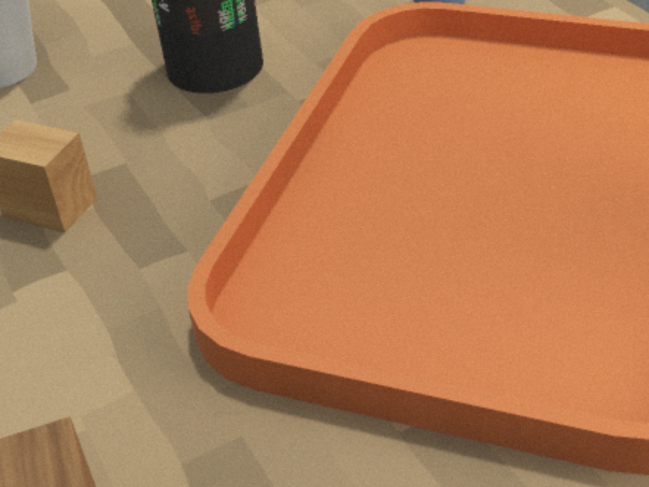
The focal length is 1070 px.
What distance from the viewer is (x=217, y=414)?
45.0 cm

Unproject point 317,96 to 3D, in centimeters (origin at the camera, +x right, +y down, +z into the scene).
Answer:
(-0.4, -8.1, 58.8)

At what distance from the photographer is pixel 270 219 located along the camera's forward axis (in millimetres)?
539

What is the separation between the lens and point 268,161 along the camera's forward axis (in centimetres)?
54.6

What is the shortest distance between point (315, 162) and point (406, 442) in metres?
0.192

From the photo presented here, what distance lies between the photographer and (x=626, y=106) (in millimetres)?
588

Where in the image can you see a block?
(40, 175)

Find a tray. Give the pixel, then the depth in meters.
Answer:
(509,236), 0.515 meters

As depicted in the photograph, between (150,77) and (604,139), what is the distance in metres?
0.276

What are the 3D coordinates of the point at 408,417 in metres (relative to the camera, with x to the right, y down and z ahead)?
(0.034, 0.070, 0.433)

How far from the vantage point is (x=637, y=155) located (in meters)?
0.554

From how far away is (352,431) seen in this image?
0.437 metres

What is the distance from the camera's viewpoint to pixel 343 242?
52.2 centimetres

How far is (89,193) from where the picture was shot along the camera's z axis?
56.2 cm
